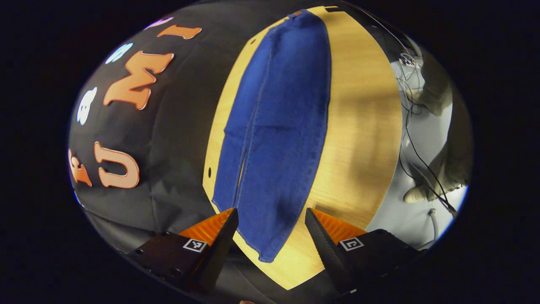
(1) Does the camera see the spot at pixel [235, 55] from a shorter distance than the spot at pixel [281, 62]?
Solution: No.
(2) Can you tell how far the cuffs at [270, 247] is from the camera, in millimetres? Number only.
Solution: 220
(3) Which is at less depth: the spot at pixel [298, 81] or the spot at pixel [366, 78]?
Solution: spot at pixel [366, 78]
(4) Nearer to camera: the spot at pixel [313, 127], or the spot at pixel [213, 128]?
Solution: spot at pixel [313, 127]
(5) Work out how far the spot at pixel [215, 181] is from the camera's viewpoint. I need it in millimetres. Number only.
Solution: 519
